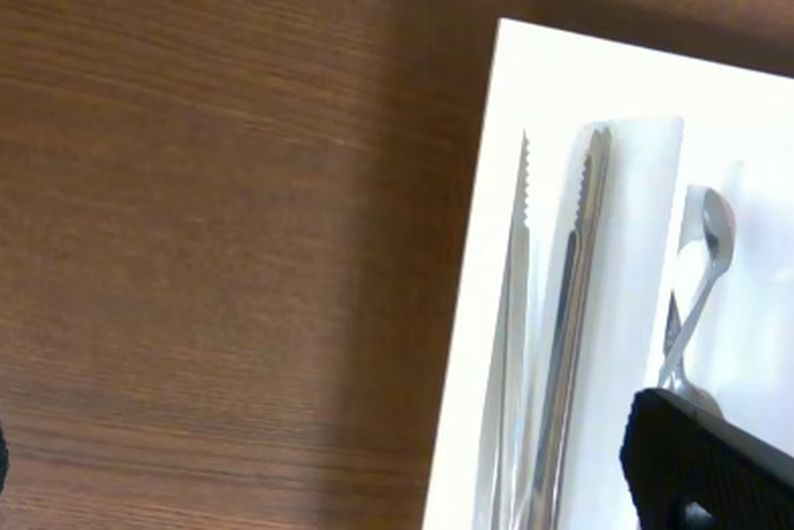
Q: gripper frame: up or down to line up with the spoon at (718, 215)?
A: down
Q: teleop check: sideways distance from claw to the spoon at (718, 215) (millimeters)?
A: right 206
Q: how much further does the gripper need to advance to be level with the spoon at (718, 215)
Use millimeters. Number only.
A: 228
